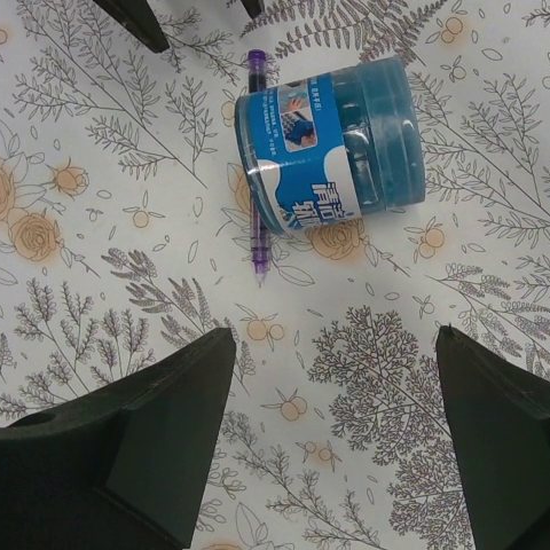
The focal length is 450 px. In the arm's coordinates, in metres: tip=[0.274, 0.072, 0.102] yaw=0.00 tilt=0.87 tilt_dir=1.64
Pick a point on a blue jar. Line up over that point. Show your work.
Blue jar: pixel (331, 149)
Where the gripper would land: (349, 314)
Offset right in the picture ≈ -0.004 m
Offset up in the picture ≈ 0.070 m
Picture right, in the arm's axes = (cos(yaw), sin(yaw)) = (cos(0.00), sin(0.00)) = (1.000, 0.000)
Picture up, in the arm's axes = (-sin(yaw), cos(yaw)) = (0.000, 1.000)
Move = offset right × picture right + offset up × picture up = -0.004 × (1.000, 0.000) + 0.070 × (0.000, 1.000) = (-0.004, 0.070) m
Goal = tip + move = (0.274, 0.072) + (-0.004, 0.070) = (0.270, 0.142) m
Distance to move = √((-0.004)² + 0.070²) = 0.070 m
Lined up to begin with (within 0.02 m)? 0.070 ≥ 0.02, so no
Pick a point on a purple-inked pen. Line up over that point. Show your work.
Purple-inked pen: pixel (258, 57)
Where the gripper would land: (349, 314)
Offset right in the picture ≈ -0.048 m
Offset up in the picture ≈ 0.134 m
Picture right, in the arm's axes = (cos(yaw), sin(yaw)) = (cos(0.00), sin(0.00)) = (1.000, 0.000)
Picture up, in the arm's axes = (-sin(yaw), cos(yaw)) = (0.000, 1.000)
Move = offset right × picture right + offset up × picture up = -0.048 × (1.000, 0.000) + 0.134 × (0.000, 1.000) = (-0.048, 0.134) m
Goal = tip + move = (0.274, 0.072) + (-0.048, 0.134) = (0.226, 0.206) m
Distance to move = √((-0.048)² + 0.134²) = 0.142 m
Lined up to begin with (within 0.02 m)? 0.142 ≥ 0.02, so no
